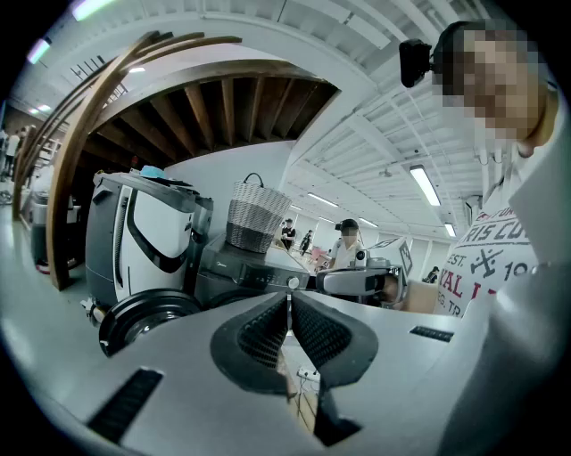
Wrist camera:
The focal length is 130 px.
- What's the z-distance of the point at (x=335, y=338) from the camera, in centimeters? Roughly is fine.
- 5 centimeters
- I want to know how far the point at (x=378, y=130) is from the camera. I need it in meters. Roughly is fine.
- 1.29 meters
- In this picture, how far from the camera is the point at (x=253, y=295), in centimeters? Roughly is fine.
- 63 centimeters
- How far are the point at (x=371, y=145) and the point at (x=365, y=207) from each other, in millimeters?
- 2897 millimeters
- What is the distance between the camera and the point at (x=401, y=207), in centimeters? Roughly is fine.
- 307 centimeters
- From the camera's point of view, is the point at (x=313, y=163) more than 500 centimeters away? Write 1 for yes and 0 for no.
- 0
